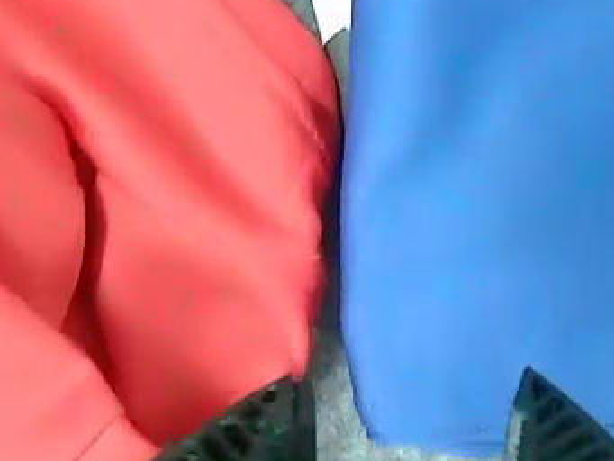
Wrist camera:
direct distance the spot at x=267, y=47–the spot at x=132, y=371 (mm) = 92
range to the spot at x=460, y=233 (mm) = 188
camera-to-spot at x=380, y=388 distance (mm) = 191
Distance (the spot at x=460, y=233, the spot at x=380, y=388) (mm) = 41
depth at the spot at x=429, y=159 (mm) = 189
camera-to-spot at x=503, y=305 distance (mm) = 188
